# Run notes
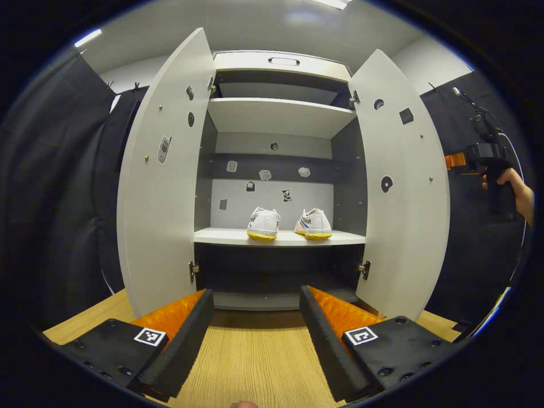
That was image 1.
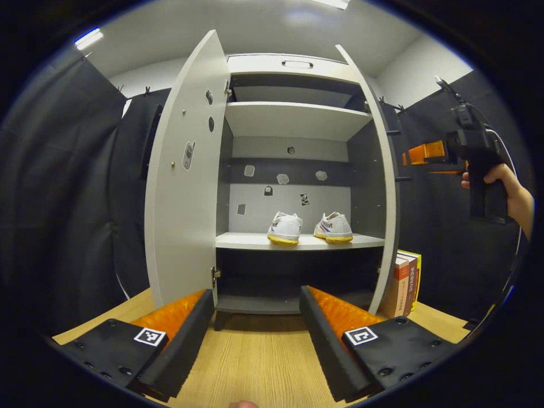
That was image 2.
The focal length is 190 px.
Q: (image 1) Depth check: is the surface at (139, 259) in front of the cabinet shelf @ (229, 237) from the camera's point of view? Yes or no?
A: Yes.
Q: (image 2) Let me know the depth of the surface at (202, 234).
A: 349 mm.
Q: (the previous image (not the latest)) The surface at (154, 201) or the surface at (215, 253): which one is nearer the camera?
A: The surface at (154, 201).
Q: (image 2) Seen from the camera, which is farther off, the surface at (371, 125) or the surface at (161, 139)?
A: The surface at (371, 125).
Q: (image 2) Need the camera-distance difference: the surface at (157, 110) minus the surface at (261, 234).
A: -463 mm.
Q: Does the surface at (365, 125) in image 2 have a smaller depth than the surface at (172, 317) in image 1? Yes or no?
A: No.
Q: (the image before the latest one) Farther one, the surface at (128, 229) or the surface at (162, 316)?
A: The surface at (128, 229).
